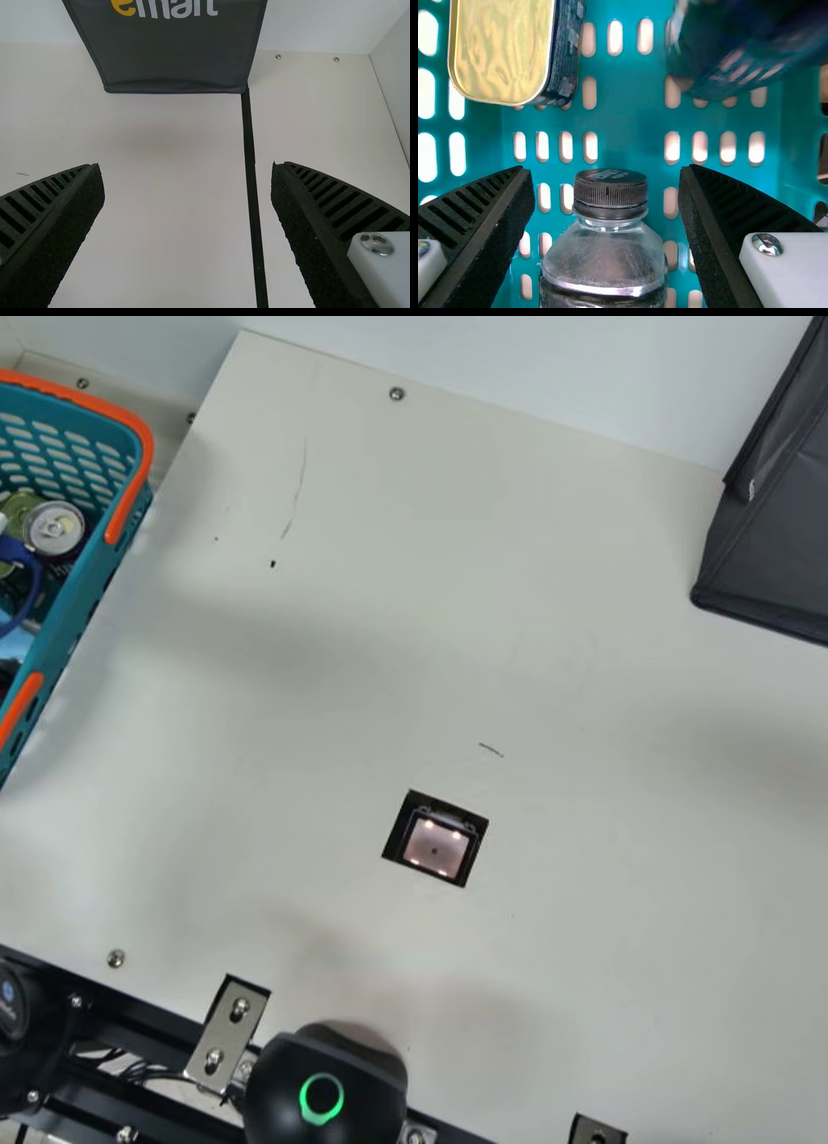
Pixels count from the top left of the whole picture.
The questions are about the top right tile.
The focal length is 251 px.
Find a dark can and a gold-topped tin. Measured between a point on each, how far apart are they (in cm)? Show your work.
Dark can: at (738, 52), depth ~ 6.6 cm
Gold-topped tin: at (505, 52), depth ~ 12.5 cm
Gap across the image ~ 9.3 cm
Depth gap = 12.5 - 6.6 = 5.9 cm
Total distance = sqrt(gap across the image**2 + depth gap**2) = sqrt(9.3**2 + 5.9**2) = 11.0 cm
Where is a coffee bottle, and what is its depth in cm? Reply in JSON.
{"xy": [604, 256], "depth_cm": 11.7}
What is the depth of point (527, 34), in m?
0.123
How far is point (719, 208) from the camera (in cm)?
8.9
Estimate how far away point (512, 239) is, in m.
0.096
